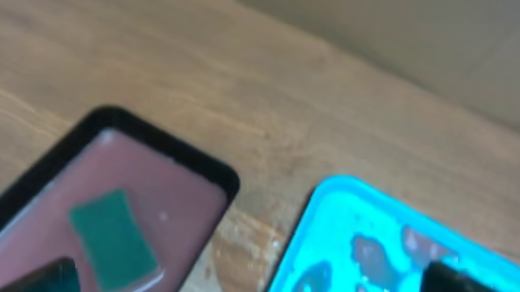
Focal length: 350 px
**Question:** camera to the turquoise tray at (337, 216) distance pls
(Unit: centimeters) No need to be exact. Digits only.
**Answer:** 43

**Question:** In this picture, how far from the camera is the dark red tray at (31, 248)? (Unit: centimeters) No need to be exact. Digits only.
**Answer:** 33

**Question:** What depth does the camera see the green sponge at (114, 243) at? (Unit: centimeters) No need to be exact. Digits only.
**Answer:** 32

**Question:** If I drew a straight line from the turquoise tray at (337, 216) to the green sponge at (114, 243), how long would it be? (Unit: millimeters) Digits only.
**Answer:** 254

